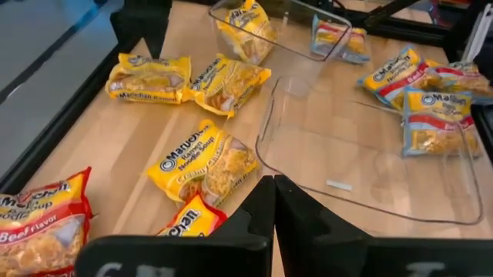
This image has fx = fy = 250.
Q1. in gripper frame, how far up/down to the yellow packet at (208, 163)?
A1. Down by 3.7 inches

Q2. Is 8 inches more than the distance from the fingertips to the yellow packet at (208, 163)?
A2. No

